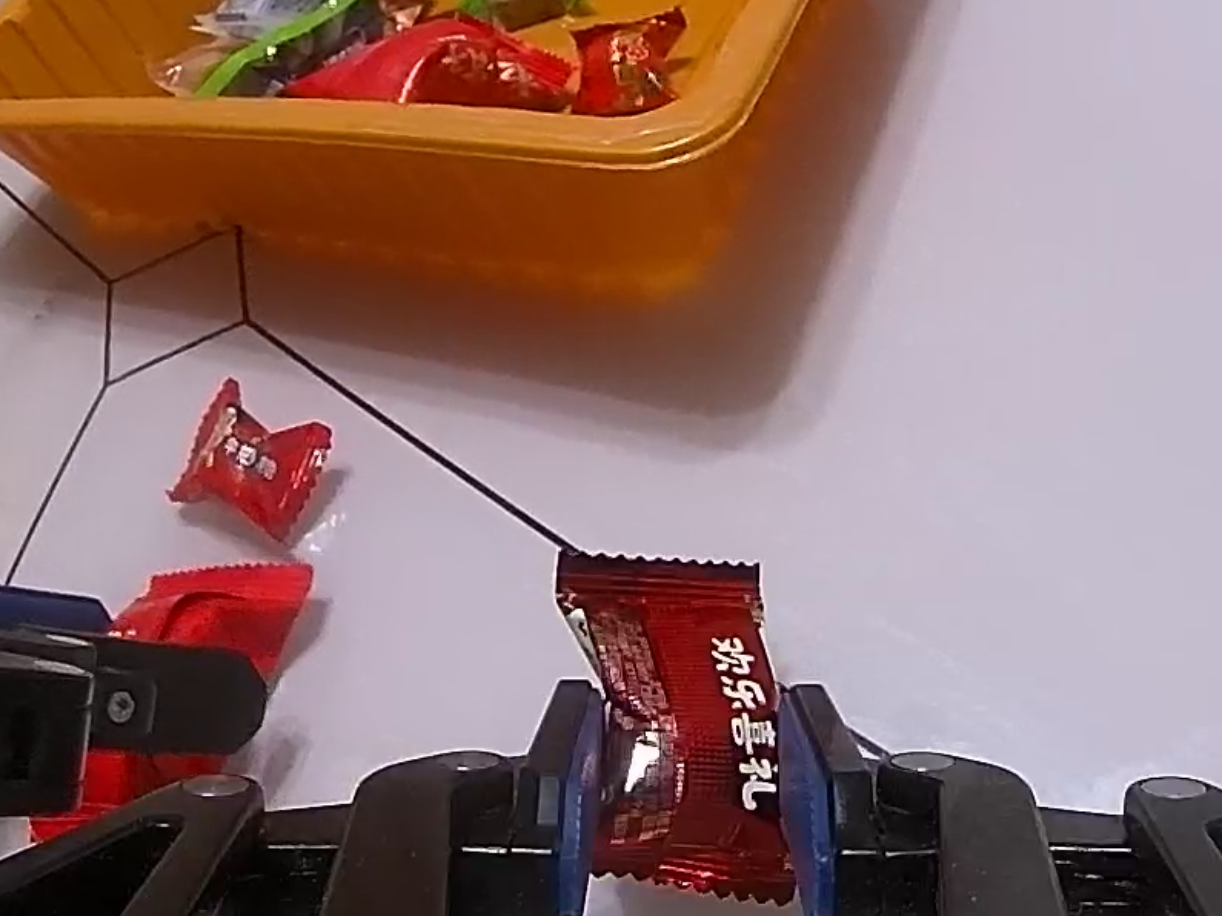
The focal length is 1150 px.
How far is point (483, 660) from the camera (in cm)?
21.5
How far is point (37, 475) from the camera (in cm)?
27.0
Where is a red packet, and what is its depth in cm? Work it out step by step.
Position in the image: (670, 632)
Edge pixels: (655, 562), (701, 890)
Span in pixels = sqrt((701 - 655)**2 + (890 - 562)**2) = 331 px
True span ~ 4.2 cm
Distance from the camera = focal length * true span / span in pixels = 1150 * 4.2 / 331 = 14.6 cm
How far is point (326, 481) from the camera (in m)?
0.25
